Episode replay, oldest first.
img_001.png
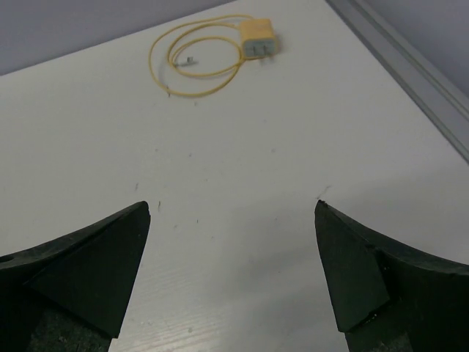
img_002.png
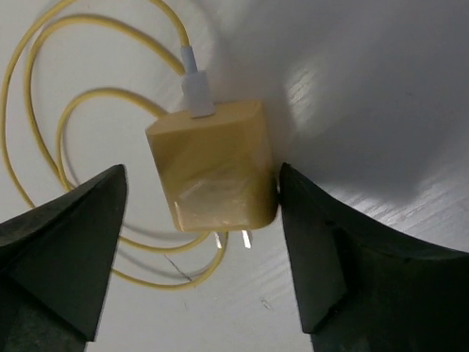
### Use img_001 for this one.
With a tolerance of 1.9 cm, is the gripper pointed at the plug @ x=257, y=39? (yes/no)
No

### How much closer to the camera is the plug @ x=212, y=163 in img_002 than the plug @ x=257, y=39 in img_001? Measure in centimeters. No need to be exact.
21 cm

